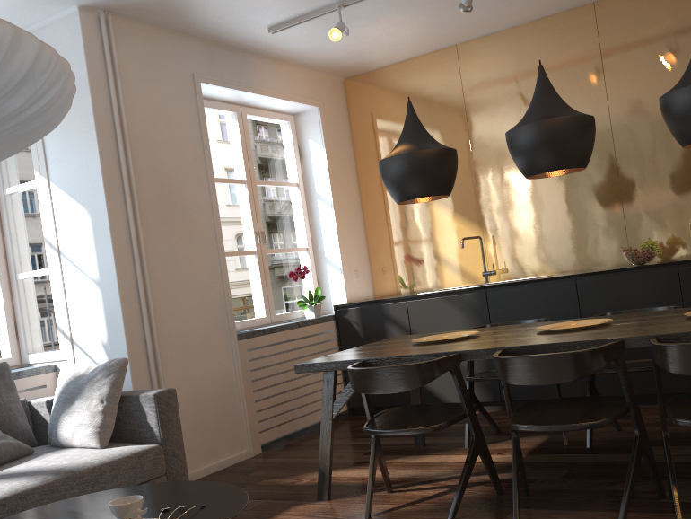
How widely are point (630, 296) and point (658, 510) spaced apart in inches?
87.6

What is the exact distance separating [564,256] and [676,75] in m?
1.45

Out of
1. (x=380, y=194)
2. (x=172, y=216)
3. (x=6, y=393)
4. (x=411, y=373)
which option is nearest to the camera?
(x=411, y=373)

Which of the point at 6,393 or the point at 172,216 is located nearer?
the point at 6,393

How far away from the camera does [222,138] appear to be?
170 ft

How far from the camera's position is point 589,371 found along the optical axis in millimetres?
2935

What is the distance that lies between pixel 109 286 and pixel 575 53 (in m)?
3.71

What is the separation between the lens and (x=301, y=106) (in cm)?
636

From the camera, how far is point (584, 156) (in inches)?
144

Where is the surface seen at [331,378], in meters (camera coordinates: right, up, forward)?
(-0.07, -0.59, 3.89)

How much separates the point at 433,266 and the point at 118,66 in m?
3.03

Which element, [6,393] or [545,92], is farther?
[6,393]

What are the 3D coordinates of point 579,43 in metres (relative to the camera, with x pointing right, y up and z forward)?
(1.70, 1.56, 5.85)

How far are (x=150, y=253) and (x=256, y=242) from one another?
1.35m

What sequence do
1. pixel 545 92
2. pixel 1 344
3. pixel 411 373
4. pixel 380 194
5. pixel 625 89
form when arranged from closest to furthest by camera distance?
1. pixel 411 373
2. pixel 545 92
3. pixel 625 89
4. pixel 380 194
5. pixel 1 344

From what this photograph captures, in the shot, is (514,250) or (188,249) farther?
(514,250)

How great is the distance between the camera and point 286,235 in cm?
5342

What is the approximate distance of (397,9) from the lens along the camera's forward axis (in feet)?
17.5

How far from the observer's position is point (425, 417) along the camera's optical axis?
3.52 meters

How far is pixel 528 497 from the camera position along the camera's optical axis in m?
3.44

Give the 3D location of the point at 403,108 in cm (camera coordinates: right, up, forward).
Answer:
(48, 125, 661)

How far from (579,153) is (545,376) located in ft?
3.82

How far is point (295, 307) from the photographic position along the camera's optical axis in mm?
52767
